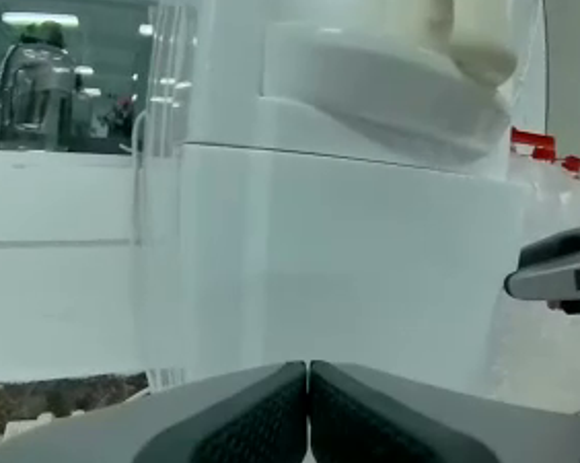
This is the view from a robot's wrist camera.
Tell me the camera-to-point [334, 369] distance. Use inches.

It's 4.1 inches away.

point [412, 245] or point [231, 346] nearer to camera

Point [231, 346] is nearer.

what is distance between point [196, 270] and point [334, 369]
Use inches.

Estimated: 2.6 inches.

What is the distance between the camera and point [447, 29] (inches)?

The camera is 5.0 inches from point [447, 29].

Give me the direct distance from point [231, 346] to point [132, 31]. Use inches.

Approximately 32.4 inches.

